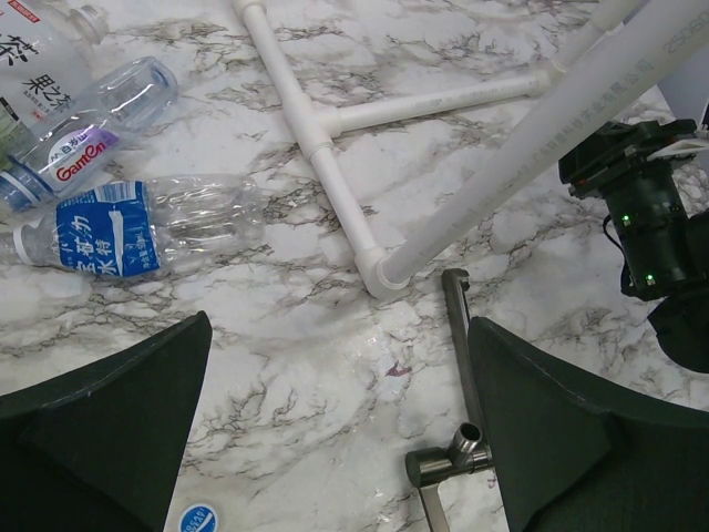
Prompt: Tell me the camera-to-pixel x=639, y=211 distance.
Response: ~15.2 in.

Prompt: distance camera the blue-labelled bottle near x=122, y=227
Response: ~14.1 in.

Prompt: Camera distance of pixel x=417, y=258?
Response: ~13.5 in.

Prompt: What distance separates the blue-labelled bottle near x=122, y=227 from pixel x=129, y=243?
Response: ~0.6 in.

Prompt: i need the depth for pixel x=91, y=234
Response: ~13.5 in.

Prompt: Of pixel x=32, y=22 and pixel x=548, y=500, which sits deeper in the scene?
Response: Pixel x=32, y=22.

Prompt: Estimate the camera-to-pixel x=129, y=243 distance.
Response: ~14.1 in.

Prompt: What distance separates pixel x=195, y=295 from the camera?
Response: ~15.4 in.

